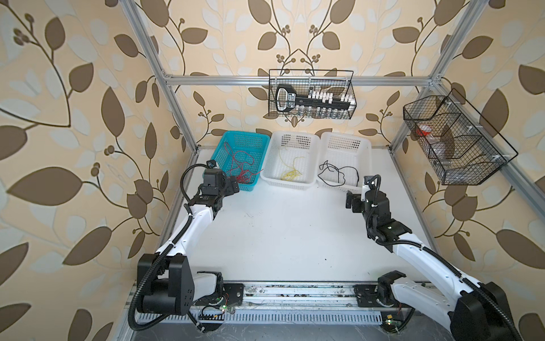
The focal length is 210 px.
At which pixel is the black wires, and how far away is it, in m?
(339, 169), 1.103 m
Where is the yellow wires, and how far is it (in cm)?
(293, 174), 108.4 cm
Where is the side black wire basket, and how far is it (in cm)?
(462, 150), 73.7 cm
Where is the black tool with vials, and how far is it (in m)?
(318, 104), 0.838 m
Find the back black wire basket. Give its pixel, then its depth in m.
(308, 93), 0.820 m
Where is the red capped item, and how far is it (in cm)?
(423, 130), 82.0 cm
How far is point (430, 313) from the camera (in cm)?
51.7
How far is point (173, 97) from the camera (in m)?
1.001
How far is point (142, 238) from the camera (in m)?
0.830
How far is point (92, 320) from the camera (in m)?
0.613
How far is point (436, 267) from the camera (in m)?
0.475
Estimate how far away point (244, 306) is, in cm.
72.9
